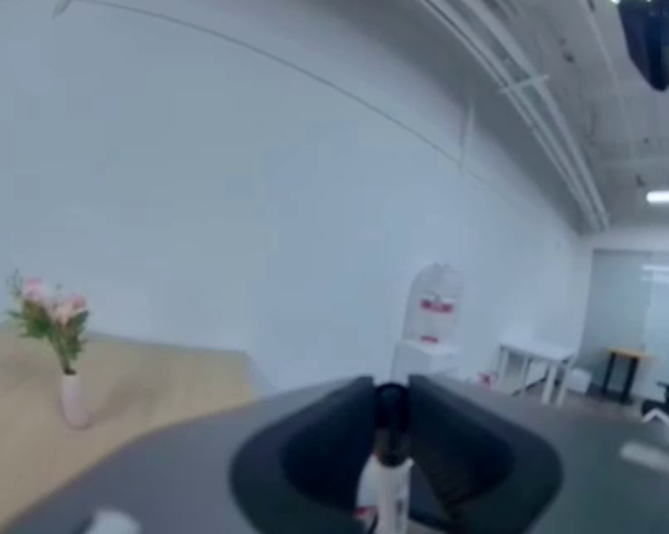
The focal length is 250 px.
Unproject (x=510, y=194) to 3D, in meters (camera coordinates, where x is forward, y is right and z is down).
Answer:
(1.998, 1.703, -0.713)

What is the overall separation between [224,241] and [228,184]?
0.24m

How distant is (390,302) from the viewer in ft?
4.74

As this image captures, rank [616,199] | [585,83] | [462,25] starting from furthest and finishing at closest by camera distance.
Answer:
[616,199], [585,83], [462,25]

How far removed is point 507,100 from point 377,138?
82.02 inches

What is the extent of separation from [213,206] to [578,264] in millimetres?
5263

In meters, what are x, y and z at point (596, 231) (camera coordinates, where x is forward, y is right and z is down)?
(2.941, 4.642, -0.600)

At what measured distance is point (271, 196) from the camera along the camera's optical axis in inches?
43.90

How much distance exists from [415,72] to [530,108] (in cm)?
100.4

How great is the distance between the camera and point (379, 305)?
1.41 m

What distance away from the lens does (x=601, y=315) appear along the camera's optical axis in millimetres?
2659

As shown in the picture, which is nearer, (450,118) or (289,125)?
(289,125)

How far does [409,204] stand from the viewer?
145.3 centimetres

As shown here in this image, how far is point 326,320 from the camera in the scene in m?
1.27

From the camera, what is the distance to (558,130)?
5.210 ft

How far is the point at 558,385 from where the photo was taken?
8.953ft

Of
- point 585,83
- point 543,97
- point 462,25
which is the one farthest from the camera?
point 585,83

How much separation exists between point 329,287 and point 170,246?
2.410ft

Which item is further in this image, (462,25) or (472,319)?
(472,319)

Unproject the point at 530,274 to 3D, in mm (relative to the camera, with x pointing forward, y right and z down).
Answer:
(2259, 2170, 111)

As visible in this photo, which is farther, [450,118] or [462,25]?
[450,118]

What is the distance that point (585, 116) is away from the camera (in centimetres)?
193.0

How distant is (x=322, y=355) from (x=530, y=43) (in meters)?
3.29
